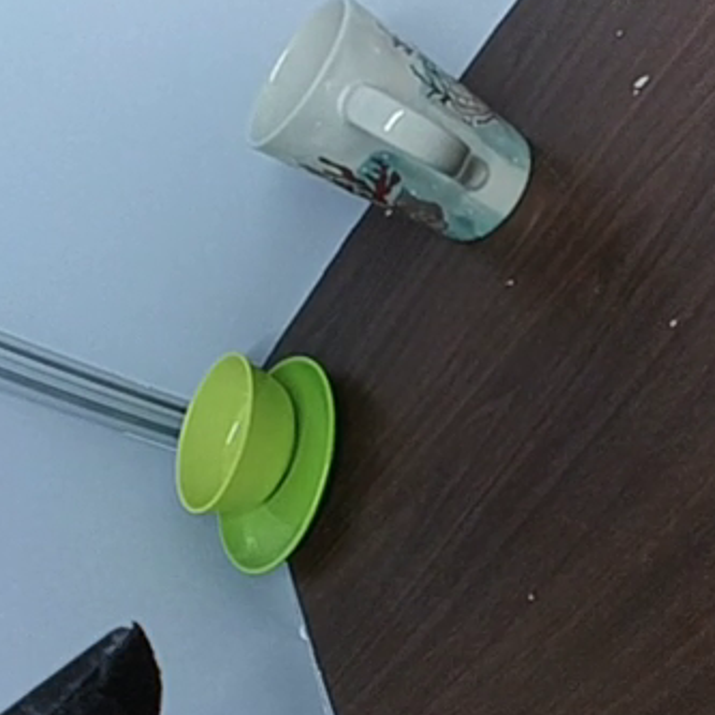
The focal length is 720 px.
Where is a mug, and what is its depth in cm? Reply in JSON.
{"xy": [355, 110], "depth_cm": 30.4}
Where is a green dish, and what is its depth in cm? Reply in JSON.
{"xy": [260, 535], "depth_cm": 45.4}
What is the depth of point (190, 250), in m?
0.51
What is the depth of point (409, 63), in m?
0.34
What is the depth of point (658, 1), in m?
0.37
